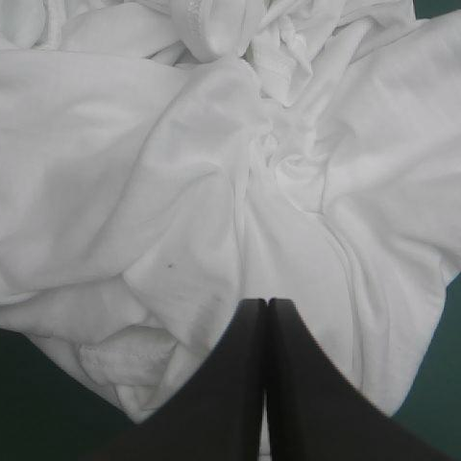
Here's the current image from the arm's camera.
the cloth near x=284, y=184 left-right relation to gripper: Right
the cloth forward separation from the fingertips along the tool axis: 12.8 centimeters
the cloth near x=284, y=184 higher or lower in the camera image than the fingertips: Higher
